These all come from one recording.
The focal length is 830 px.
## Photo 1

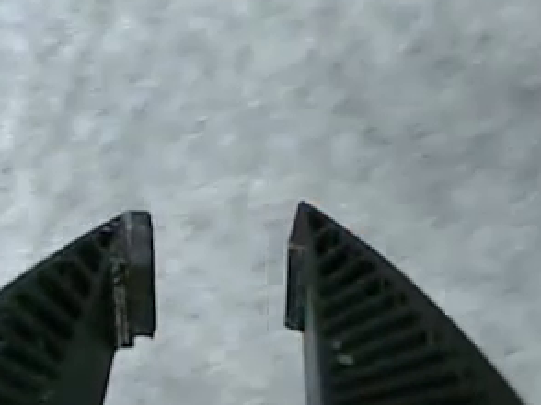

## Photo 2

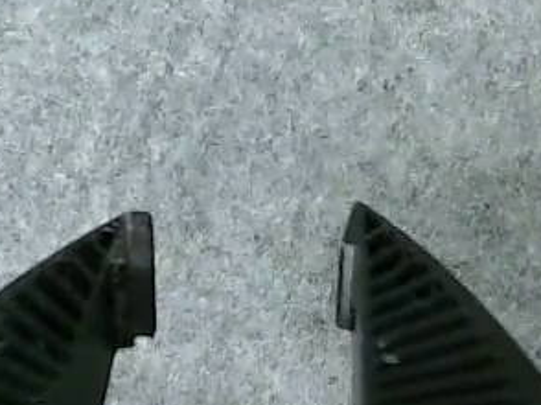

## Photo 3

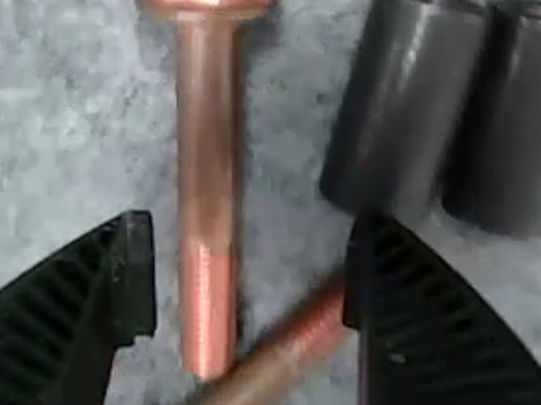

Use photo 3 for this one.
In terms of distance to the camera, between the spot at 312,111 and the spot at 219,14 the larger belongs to the spot at 312,111.
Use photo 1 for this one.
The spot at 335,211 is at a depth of 18.8 centimeters.
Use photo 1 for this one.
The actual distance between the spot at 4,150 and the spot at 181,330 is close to 5.6 centimeters.
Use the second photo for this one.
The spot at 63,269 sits 11.8 centimeters from the camera.
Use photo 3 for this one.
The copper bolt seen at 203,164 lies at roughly 12.7 centimeters from the camera.
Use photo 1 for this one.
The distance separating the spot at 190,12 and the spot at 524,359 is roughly 11.0 centimeters.
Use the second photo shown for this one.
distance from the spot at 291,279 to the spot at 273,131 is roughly 3.5 centimeters
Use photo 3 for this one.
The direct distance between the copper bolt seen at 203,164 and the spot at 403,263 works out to 3.2 centimeters.
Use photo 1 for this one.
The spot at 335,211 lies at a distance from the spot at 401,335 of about 8.4 centimeters.
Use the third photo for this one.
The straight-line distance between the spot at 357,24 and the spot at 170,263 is 5.1 centimeters.
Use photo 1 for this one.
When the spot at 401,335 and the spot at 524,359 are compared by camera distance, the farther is the spot at 524,359.
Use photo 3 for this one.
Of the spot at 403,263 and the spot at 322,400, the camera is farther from the spot at 322,400.
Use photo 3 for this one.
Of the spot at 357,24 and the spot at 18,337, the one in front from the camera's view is the spot at 18,337.
